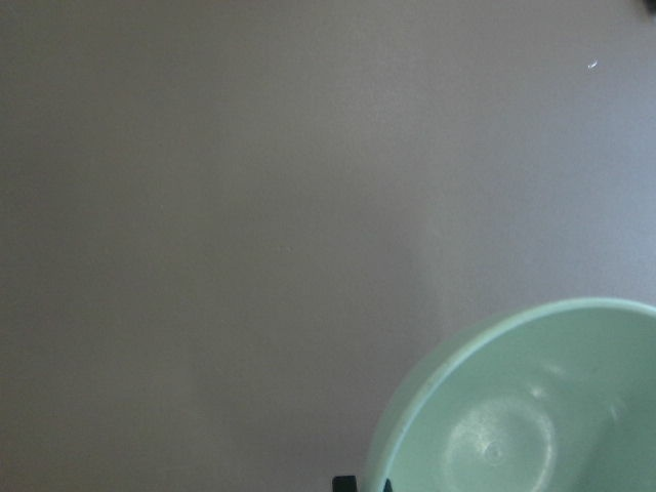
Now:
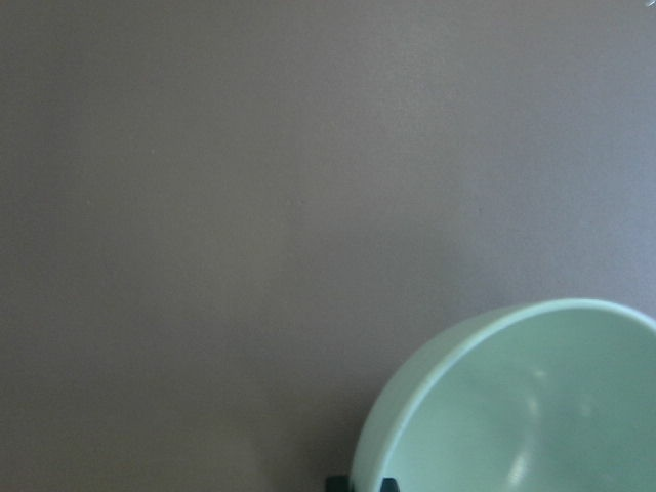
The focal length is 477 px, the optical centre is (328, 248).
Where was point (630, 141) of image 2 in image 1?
[566, 198]
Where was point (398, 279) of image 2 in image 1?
[374, 321]
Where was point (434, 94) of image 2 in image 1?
[405, 163]
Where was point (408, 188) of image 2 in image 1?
[383, 244]
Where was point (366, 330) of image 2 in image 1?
[348, 365]
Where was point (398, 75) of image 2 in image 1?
[375, 147]
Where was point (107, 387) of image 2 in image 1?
[140, 420]
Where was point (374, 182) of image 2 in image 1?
[355, 241]
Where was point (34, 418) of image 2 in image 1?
[82, 447]
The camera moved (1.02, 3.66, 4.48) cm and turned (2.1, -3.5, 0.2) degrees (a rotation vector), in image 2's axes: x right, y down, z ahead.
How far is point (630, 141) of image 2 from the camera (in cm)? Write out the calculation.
Same point in image 1: (566, 198)
Lens distortion: small
Without the rotation = (566, 198) rotated by (-2.1, 3.5, -0.2) degrees = (603, 213)
Shift in y = 213 − 141 = 72 px
Pixels from centre = 213 − 248 = -35 px
Depth = (focal length × move down − pixels from centre × move ahead) ÷ shift = (477 × 3.66 − (-35) × 4.48) ÷ 72 = (1745.82 − (-156.8)) ÷ 72 = 1902.62 ÷ 72 = 26.4 cm
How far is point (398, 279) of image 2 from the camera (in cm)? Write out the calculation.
Same point in image 1: (374, 321)
Lens distortion: small
Without the rotation = (374, 321) rotated by (-2.1, 3.5, -0.2) degrees = (404, 339)
Shift in y = 339 − 279 = 60 px
Pixels from centre = 339 − 248 = 91 px
Depth = (focal length × move down − pixels from centre × move ahead) ÷ shift = (477 × 3.66 − 91 × 4.48) ÷ 60 = (1745.82 − 407.68) ÷ 60 = 1338.14 ÷ 60 = 22.3 cm
